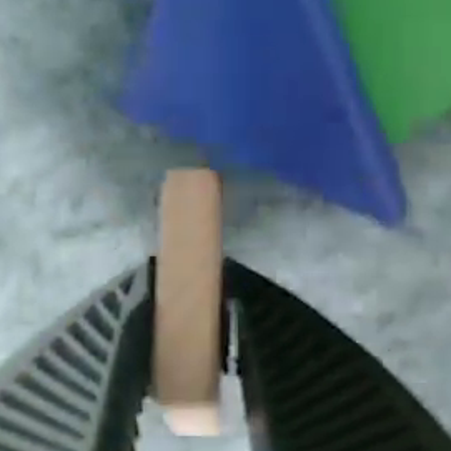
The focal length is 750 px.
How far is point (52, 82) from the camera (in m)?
0.119
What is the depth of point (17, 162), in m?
0.124
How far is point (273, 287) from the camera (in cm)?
11.7
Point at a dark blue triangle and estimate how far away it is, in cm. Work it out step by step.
Location: (243, 72)
Opposite edges: (125, 84), (330, 6)
Size in the image = √((330 - 125)² + (84 - 6)²) = 219 px
Real size ≈ 3.2 cm
Depth = focal length · real size / size in the image = 750 · 3.2 / 219 = 11.0 cm
